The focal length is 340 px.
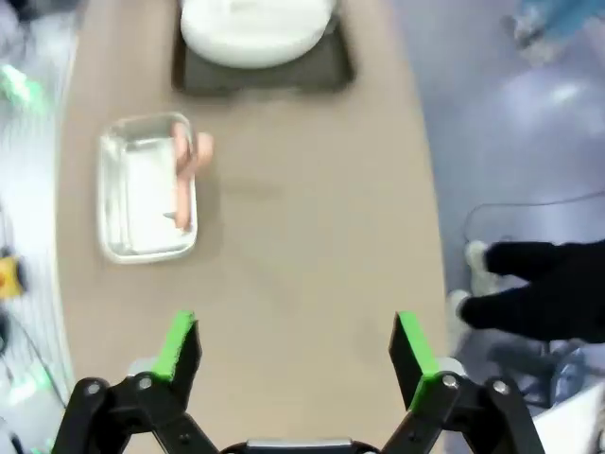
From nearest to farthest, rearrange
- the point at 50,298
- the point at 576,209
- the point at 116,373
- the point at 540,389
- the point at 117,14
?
the point at 116,373
the point at 117,14
the point at 50,298
the point at 540,389
the point at 576,209

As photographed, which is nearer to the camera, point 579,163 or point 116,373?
point 116,373

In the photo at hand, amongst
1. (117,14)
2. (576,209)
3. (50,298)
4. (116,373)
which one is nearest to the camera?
(116,373)

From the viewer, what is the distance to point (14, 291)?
19.59 inches

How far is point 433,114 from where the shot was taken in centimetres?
144.9

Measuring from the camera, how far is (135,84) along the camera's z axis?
0.47 m

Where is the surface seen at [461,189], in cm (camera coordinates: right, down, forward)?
(72.1, -20.1, 143.6)

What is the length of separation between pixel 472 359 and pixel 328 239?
1.33 metres

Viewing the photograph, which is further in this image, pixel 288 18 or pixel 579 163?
pixel 579 163

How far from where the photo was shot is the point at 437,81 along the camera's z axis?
1472mm

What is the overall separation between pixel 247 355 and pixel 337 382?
139mm

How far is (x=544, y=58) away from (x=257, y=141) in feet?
7.33

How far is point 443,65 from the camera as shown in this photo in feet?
4.89

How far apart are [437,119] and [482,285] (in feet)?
2.55

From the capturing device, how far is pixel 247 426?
0.45 meters

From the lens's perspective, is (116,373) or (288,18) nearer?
(116,373)

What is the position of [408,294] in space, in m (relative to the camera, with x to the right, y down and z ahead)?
(0.160, 0.092, 0.497)

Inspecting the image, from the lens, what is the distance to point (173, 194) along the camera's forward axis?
0.46 metres

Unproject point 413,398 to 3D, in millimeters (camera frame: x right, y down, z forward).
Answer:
(35, 53, 97)

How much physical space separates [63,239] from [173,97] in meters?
0.28

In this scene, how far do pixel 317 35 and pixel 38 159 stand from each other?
0.62 metres

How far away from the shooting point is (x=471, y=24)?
1561mm

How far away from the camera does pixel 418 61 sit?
147.0 centimetres
